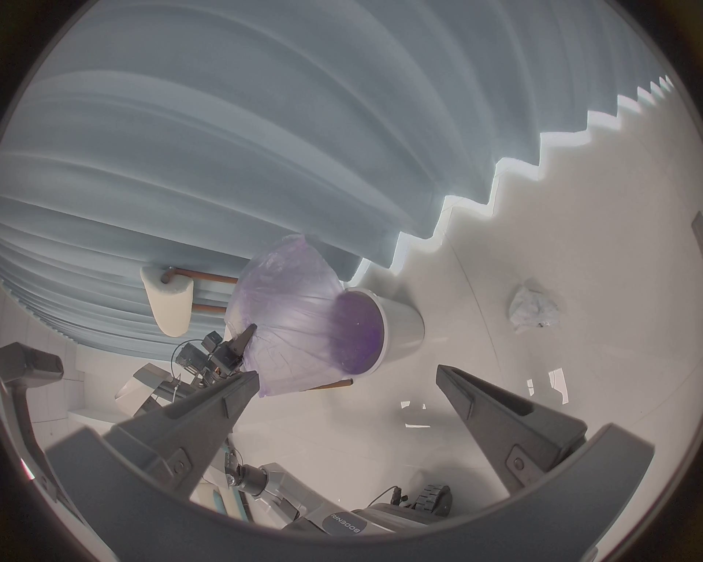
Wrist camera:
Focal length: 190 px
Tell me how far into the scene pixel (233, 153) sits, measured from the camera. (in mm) Maybe 297 mm.
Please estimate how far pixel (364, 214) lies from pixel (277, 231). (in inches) Best guess: 10 in.
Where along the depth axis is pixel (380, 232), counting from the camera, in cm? Pixel (380, 232) sits about 60 cm away.
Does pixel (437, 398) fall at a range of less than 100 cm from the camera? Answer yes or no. Yes.
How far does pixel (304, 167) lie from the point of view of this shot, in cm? 36 cm.
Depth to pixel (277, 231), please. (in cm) 53 cm from the camera.
